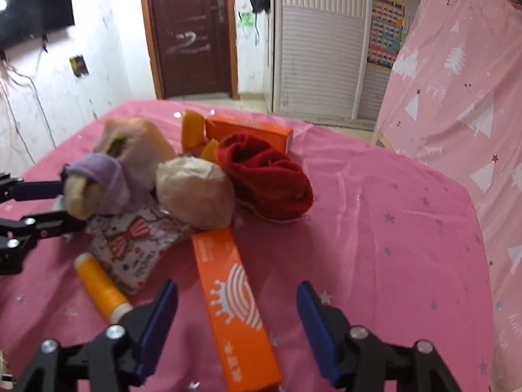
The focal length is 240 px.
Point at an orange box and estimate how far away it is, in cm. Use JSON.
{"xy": [251, 369], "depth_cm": 8.9}
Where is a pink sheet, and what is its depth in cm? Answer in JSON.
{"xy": [387, 245], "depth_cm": 15.7}
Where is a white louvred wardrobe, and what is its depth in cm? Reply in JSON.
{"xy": [320, 79], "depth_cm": 159.2}
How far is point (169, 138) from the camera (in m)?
0.265
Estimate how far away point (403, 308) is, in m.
0.124
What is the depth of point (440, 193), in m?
0.194
